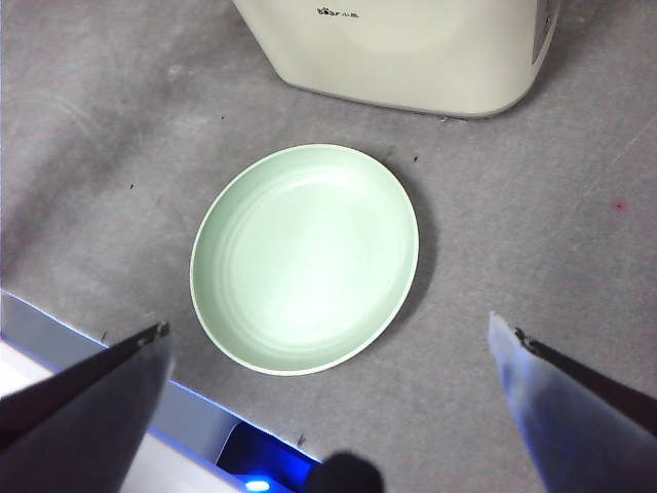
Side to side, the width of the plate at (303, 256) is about 19.3 cm.
